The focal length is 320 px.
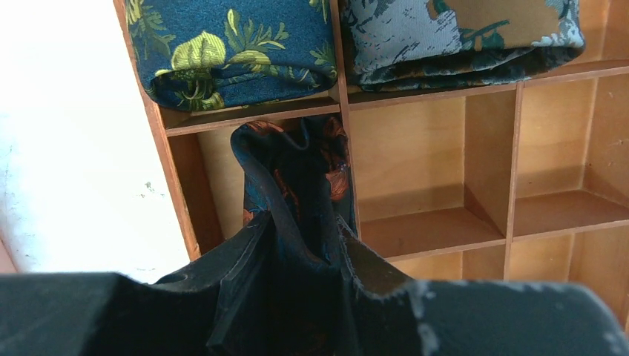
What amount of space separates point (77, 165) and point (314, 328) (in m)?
0.179

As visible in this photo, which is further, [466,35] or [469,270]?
[469,270]

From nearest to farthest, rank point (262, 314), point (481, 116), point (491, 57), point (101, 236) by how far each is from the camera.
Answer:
point (262, 314)
point (491, 57)
point (481, 116)
point (101, 236)

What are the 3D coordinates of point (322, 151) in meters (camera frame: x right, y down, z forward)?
(0.004, -0.014, 0.145)

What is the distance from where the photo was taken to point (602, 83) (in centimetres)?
19.2

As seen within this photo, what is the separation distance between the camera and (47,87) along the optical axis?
6.98 inches

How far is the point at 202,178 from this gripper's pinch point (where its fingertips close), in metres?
0.075

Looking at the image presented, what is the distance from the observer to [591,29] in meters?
0.183

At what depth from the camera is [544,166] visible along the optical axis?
0.212m

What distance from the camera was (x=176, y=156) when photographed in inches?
6.03

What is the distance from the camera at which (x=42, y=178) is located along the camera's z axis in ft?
0.636

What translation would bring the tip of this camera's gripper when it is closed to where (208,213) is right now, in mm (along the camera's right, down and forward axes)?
(-57, 2, 41)

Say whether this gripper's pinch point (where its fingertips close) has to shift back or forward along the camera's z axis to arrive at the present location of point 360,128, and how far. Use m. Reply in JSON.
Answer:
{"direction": "forward", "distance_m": 0.048}

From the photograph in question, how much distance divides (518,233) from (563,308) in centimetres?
17.5

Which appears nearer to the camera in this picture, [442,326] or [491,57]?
[442,326]

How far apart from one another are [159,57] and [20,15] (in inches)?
5.34

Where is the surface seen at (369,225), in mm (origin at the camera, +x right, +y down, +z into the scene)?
(37, 29, 211)

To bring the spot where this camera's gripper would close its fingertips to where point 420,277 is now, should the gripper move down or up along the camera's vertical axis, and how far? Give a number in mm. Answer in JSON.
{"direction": "down", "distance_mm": 54}

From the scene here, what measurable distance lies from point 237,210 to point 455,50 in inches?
6.13

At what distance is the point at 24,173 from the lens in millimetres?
192

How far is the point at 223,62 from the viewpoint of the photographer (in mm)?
97

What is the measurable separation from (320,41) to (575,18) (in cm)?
8.1

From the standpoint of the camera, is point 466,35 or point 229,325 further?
point 466,35

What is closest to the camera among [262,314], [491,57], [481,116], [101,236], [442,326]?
[442,326]

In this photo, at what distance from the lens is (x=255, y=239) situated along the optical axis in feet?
0.342

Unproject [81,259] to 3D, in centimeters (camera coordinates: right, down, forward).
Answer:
(-15.5, 5.2, 21.4)

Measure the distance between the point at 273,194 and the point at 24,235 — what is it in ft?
0.648
